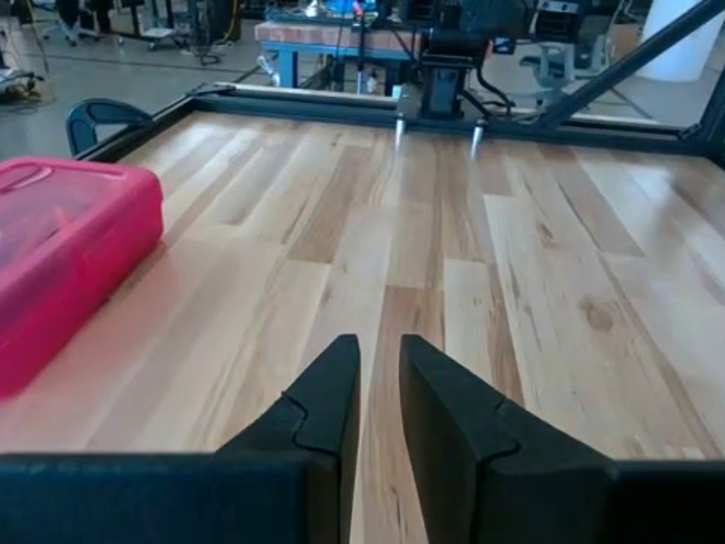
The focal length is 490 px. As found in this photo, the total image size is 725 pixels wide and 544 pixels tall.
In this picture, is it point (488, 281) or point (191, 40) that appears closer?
point (488, 281)

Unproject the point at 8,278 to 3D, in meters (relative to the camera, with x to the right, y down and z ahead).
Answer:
(-0.185, 0.004, 0.245)

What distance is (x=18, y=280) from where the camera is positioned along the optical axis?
9.73 inches

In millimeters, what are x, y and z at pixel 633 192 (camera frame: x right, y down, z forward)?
(302, -88, 557)

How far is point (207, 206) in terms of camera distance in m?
0.46

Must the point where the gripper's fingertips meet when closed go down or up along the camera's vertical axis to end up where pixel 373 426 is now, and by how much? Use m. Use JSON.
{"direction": "down", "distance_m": 0.062}

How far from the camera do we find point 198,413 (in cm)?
25.7

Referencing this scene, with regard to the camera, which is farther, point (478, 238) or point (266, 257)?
point (478, 238)

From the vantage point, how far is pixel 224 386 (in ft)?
0.90

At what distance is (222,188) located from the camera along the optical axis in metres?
0.50

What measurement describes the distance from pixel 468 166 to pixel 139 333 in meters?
0.43

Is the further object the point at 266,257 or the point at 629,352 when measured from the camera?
the point at 266,257

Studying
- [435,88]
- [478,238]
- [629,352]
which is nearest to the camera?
[629,352]

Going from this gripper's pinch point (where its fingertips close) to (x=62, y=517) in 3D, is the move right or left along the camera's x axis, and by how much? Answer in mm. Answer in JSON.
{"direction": "left", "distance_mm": 27}

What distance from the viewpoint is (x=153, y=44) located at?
4246 millimetres

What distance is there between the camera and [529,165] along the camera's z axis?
2.012 feet

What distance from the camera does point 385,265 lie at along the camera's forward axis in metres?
0.40

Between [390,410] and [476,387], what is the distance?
19.8 cm

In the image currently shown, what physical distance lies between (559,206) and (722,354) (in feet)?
0.73

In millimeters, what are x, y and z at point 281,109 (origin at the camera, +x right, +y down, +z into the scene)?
(-120, -240, 719)

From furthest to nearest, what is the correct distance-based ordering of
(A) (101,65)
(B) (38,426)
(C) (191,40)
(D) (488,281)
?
(C) (191,40) > (A) (101,65) > (D) (488,281) > (B) (38,426)

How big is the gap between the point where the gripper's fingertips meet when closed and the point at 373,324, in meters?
0.22

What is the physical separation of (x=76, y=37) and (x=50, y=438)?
195.50 inches

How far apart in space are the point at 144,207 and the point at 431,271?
22.7 centimetres

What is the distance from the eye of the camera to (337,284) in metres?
0.37

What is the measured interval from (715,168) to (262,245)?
1.968ft

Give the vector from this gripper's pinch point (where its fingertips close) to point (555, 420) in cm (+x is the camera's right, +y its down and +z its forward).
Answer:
(10.1, 6.2, 16.2)
